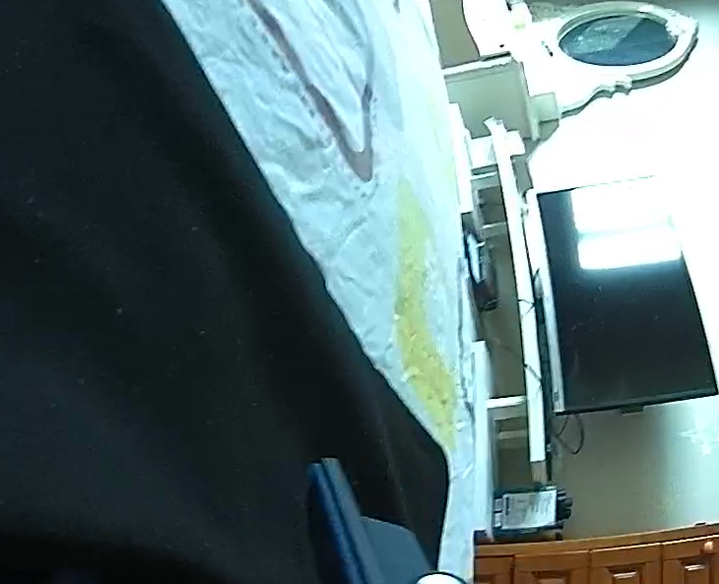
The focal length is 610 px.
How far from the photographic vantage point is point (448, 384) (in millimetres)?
548

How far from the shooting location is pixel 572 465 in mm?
1773

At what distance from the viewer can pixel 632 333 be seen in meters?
1.703

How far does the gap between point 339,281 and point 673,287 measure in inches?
69.67

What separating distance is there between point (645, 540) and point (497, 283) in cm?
102.6

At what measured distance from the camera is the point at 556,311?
72.77 inches

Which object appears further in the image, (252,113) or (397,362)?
(397,362)

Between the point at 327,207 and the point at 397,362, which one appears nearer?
the point at 327,207

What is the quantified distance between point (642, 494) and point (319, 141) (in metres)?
1.754

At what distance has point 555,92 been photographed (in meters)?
2.394

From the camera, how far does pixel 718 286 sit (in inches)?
74.36

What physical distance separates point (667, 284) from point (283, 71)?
1809mm

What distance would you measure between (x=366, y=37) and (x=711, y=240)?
6.442 feet

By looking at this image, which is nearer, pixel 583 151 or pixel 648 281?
pixel 648 281

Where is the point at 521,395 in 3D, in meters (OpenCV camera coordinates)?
(0.459, 0.275, 1.637)

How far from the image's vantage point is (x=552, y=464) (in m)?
1.645

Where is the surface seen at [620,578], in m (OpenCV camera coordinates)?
(0.647, 0.634, 1.218)

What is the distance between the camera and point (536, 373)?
1.656 m

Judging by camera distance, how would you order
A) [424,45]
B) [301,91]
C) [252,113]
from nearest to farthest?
[252,113]
[301,91]
[424,45]

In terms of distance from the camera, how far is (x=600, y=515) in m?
1.663

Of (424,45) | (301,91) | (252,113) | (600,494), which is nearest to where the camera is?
(252,113)

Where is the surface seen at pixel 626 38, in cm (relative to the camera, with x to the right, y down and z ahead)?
(130.7, -115.4, 247.4)

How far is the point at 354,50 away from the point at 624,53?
8.312 feet
